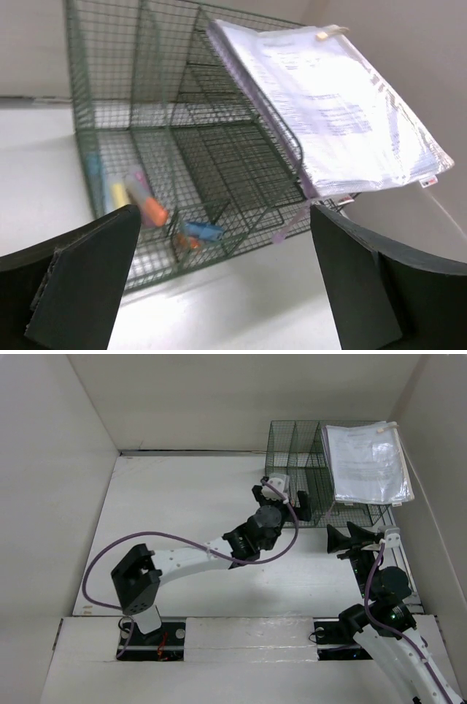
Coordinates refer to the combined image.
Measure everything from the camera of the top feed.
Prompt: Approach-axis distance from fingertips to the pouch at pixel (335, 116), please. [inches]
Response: Close to 9.5 inches.

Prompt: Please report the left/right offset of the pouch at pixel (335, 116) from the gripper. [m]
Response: Something like 0.149 metres right.

